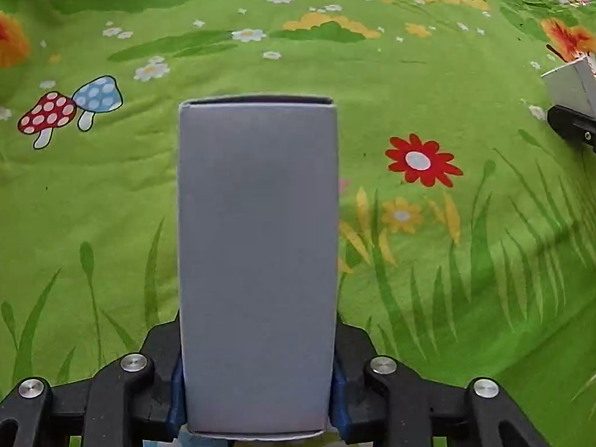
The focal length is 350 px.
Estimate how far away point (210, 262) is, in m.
0.076
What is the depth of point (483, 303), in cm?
12.6
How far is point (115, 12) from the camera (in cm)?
21.0
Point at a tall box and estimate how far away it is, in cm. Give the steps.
Location: (259, 267)
Edge pixels: (178, 269), (337, 267)
Size in pixels = √((337 - 178)² + (269 - 267)²) = 159 px
True size ≈ 3.6 cm
Depth = focal length · true size / size in pixels = 350 · 3.6 / 159 = 7.9 cm
